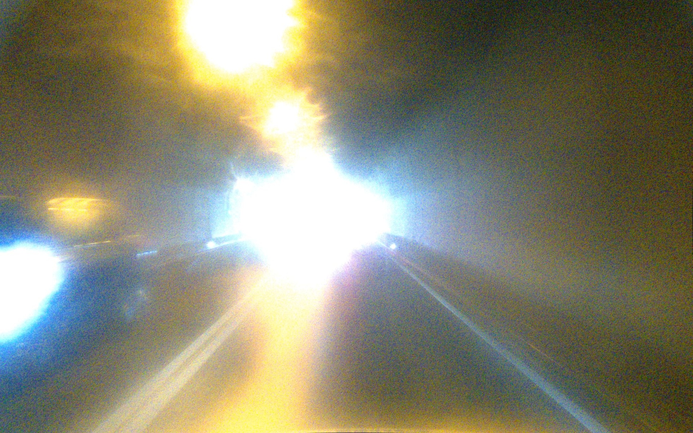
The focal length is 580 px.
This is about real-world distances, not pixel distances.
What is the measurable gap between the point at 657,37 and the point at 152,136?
17.3m

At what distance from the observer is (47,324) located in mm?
5496

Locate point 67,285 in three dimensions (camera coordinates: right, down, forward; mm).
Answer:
(-2750, 670, 5636)

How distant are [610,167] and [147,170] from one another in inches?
648

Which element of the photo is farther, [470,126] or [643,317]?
[470,126]

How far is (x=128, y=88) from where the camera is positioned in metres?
16.2

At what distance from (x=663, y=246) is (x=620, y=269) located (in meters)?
0.92

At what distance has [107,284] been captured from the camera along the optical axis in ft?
21.0

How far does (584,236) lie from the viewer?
8645mm

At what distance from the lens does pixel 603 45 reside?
25.5 feet

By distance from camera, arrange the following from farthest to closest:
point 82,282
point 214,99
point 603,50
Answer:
point 214,99 → point 603,50 → point 82,282

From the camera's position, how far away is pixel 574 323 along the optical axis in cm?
736

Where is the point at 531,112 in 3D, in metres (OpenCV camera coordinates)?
(3.31, -1.78, 10.77)

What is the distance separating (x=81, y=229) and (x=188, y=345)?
200cm

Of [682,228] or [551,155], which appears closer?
[682,228]

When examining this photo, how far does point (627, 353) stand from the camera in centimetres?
584

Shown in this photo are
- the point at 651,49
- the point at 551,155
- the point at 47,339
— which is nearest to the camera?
the point at 47,339

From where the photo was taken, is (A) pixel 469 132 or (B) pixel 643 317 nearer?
(B) pixel 643 317

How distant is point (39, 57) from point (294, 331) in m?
8.43

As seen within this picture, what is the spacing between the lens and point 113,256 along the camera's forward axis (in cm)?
672

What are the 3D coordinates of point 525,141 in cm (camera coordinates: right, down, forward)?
(340, -135, 1146)

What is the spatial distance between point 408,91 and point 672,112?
11655 millimetres

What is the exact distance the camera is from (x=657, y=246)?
6708mm
